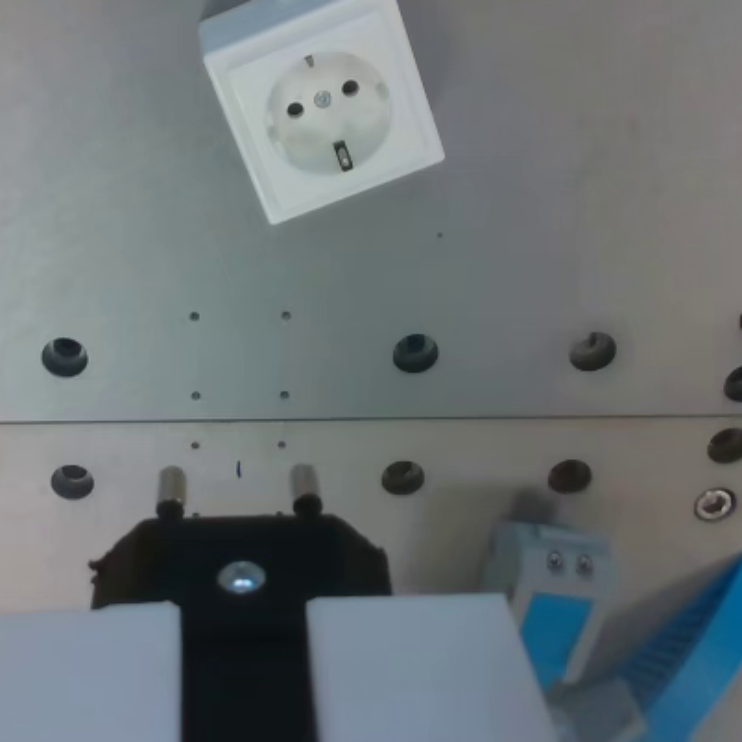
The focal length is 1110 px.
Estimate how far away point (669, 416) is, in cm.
46.7
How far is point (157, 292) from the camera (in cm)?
43.5
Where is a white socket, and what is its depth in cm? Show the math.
Location: (312, 69)
Opposite edges: (230, 123), (413, 54)
Apparent span = sqrt((413 - 230)^2 + (123 - 54)^2) = 196 px
Real span: about 6.0 cm
Distance = focal length * real span / apparent span = 1110 * 6.0 / 196 = 34.0 cm
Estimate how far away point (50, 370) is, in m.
0.451
